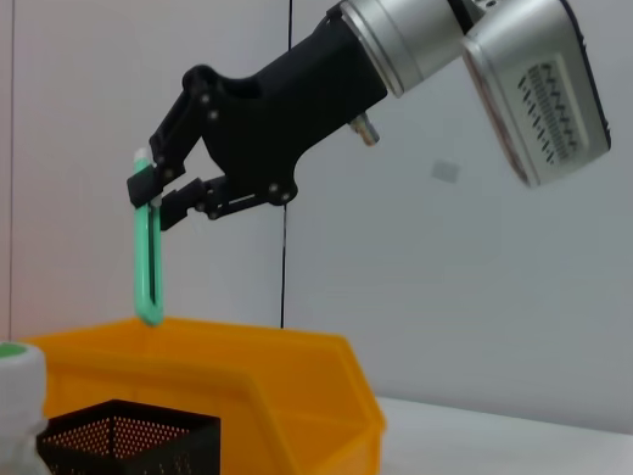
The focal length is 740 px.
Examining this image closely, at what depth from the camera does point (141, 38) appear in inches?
26.33

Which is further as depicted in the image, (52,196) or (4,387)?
(52,196)

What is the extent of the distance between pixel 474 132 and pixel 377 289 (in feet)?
0.684

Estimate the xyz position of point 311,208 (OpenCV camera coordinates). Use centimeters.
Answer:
(-0.7, -3.5, 89.2)

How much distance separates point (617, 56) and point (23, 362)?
726 mm

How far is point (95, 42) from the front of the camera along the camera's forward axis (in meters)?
0.619

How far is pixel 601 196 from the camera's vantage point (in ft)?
2.522

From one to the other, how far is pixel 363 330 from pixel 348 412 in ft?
1.105

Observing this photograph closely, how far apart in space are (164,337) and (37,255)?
0.117m

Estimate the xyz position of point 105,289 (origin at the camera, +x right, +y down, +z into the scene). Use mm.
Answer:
(-182, 45, 641)

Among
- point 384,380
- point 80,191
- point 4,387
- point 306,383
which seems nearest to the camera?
point 4,387

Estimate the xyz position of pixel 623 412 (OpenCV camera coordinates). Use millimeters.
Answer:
(315, 179, 766)

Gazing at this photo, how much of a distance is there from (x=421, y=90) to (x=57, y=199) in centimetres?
42.7

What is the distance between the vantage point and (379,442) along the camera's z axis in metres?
0.524

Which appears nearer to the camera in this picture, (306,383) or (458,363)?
(306,383)

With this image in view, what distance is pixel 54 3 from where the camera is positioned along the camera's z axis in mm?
579

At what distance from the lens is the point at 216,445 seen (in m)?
0.359

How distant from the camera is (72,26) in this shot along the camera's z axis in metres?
0.596

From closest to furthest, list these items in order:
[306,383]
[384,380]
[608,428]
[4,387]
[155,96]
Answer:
[4,387]
[306,383]
[155,96]
[608,428]
[384,380]

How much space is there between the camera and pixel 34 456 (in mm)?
182

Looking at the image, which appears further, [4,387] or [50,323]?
[50,323]

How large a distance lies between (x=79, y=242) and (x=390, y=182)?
37.4 cm

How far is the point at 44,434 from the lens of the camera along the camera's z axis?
13.92 inches
